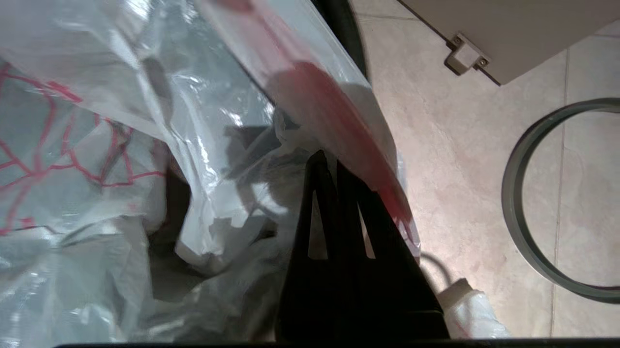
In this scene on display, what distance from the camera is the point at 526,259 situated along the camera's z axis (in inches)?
15.38

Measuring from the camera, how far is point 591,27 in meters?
0.27

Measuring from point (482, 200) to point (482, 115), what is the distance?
112 millimetres

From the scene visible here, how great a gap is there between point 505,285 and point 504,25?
0.31 meters

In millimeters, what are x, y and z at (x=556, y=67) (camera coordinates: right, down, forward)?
(325, -139, 403)

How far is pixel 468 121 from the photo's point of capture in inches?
15.79

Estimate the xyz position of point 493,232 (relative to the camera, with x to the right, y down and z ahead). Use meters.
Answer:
(0.235, 0.076, 0.394)

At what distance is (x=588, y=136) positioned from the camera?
1.311 ft

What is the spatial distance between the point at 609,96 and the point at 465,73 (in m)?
0.19

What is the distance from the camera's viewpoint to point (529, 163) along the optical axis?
398mm

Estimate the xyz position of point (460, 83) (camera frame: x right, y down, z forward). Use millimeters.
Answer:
(196, -117, 403)

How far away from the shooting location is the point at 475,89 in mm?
403

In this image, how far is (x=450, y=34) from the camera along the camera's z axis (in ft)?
1.28

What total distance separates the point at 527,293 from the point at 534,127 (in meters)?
0.21

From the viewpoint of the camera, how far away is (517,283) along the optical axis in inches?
15.37

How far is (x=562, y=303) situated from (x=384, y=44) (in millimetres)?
405

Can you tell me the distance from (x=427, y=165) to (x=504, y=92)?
14.1 cm

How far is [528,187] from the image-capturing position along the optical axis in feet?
1.30
